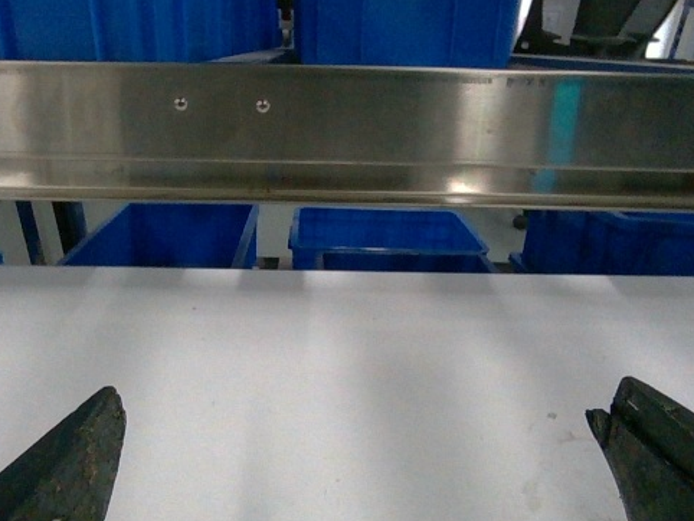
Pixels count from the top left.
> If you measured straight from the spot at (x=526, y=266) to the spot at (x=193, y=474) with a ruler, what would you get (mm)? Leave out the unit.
854
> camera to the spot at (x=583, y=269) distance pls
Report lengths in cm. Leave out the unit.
88.4
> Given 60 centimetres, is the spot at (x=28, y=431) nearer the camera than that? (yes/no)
Yes
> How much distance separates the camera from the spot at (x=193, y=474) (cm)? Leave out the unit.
32.0
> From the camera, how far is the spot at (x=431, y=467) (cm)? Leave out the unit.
33.7
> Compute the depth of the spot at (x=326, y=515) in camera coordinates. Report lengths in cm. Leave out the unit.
30.4
